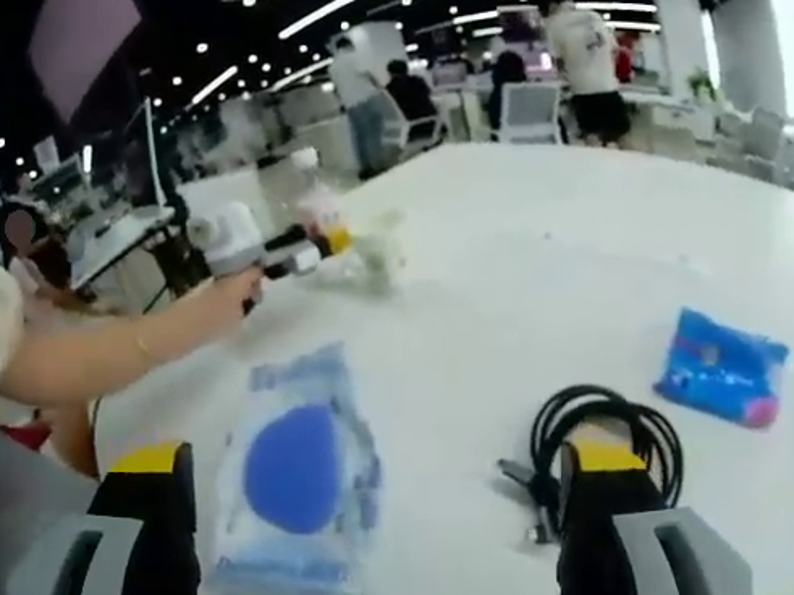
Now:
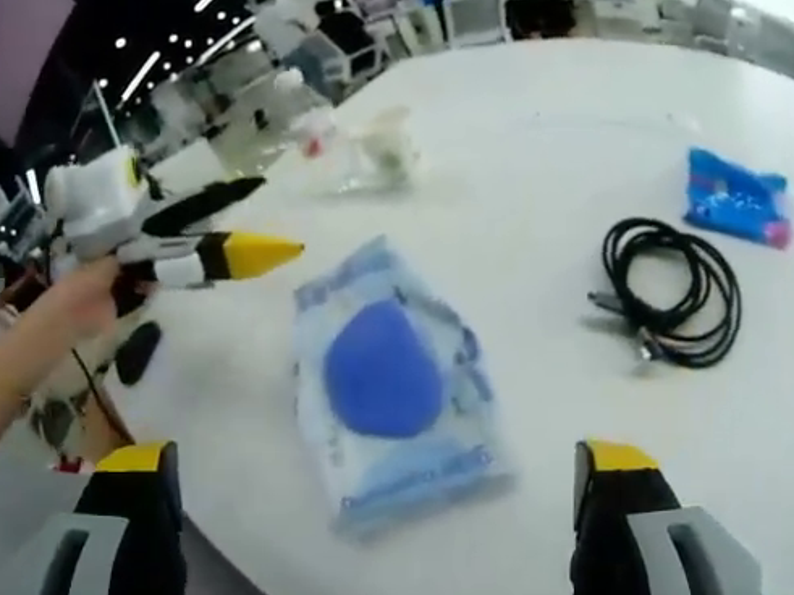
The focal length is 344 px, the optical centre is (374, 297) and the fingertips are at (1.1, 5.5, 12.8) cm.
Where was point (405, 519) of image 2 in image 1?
out of view
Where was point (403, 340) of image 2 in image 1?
[321, 447]
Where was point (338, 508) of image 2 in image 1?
[216, 564]
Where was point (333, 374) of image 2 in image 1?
[255, 455]
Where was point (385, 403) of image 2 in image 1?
[286, 496]
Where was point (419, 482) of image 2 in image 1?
[281, 571]
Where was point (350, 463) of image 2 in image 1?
[238, 533]
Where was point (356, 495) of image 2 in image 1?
[232, 559]
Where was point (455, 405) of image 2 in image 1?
[337, 521]
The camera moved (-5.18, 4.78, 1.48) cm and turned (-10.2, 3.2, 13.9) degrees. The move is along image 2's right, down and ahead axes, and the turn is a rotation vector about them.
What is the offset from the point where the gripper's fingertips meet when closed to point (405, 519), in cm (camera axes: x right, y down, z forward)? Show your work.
In image 1: out of view, so can't triangulate
Estimated depth ≈ 16.5 cm
Right of the camera ≈ 1.8 cm
Down from the camera ≈ 12.6 cm
Offset = (right, down, depth) − fingertips = (1.8, 12.6, 16.5) − (1.1, 5.5, 12.8) = (0.7, 7.1, 3.7) cm
Between the fingers? no
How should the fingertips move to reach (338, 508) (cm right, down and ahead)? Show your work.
In image 1: (216, 564)
Lens distortion: too large to triangulate
Estimated depth ≈ 17.0 cm
Right of the camera ≈ -2.0 cm
Down from the camera ≈ 12.1 cm
Offset = (right, down, depth) − fingertips = (-2.0, 12.1, 17.0) − (1.1, 5.5, 12.8) = (-3.1, 6.6, 4.2) cm
Between the fingers? no
